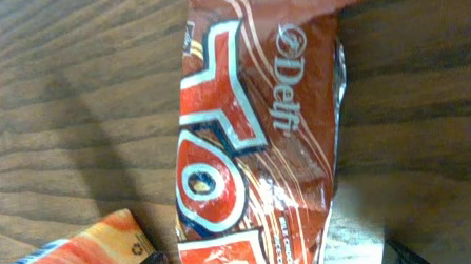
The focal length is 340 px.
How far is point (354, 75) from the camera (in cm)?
8.6
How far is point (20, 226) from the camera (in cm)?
19.7
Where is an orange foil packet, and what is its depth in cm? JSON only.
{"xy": [262, 86], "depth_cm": 7.9}
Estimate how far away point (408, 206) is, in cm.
8.9
